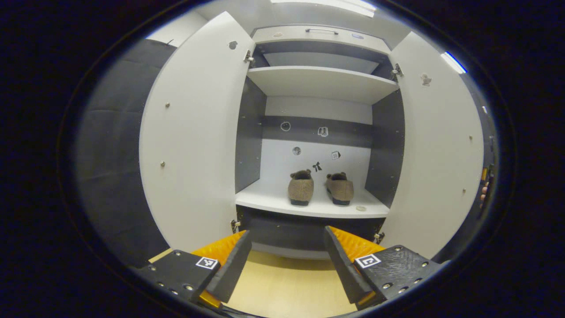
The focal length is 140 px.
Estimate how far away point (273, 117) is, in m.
0.666
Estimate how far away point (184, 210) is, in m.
0.210
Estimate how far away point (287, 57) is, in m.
0.479
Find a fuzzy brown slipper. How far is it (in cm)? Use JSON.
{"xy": [301, 186], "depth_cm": 41.9}
